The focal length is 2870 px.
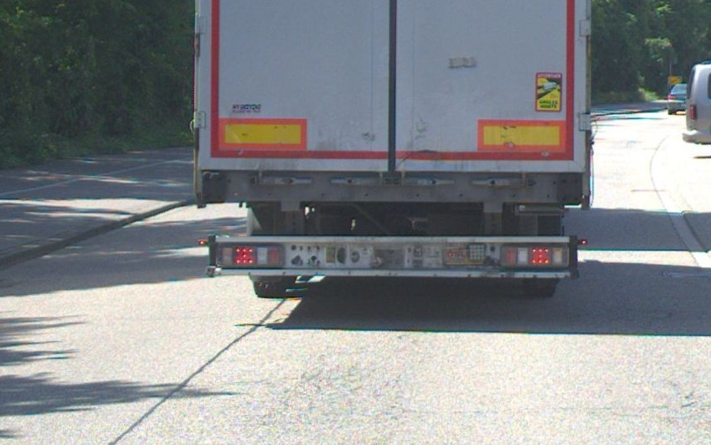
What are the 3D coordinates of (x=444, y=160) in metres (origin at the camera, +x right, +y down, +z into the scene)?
(0.56, -0.38, 17.95)

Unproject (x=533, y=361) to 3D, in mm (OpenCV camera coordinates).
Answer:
(1001, 777, 16207)

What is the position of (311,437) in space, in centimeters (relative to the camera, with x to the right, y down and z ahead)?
(-19, 94, 1268)

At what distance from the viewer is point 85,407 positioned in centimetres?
1420

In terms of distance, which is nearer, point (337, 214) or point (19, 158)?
point (337, 214)

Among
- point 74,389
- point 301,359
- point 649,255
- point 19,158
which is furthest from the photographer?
point 19,158

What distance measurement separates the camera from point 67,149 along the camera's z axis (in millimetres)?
50824

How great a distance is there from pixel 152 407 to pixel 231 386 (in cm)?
104

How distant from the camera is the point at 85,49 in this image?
57243 millimetres

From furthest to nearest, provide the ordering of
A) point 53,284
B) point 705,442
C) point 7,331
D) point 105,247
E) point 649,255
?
point 105,247 > point 649,255 > point 53,284 > point 7,331 > point 705,442

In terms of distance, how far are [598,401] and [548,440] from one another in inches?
59.5

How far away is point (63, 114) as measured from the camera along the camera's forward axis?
56.0m

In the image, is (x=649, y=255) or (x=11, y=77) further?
(x=11, y=77)

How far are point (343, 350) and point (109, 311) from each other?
3964 millimetres

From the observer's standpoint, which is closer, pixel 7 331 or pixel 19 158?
pixel 7 331

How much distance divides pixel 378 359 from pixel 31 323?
4.43m

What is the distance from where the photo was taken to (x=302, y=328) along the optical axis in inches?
728

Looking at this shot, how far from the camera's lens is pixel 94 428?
1314cm

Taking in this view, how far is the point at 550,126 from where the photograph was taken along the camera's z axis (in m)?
17.9

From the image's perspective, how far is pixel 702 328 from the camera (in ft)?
61.0

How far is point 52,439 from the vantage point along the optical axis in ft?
41.9

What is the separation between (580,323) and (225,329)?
229 centimetres

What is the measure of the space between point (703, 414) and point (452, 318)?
5.74m
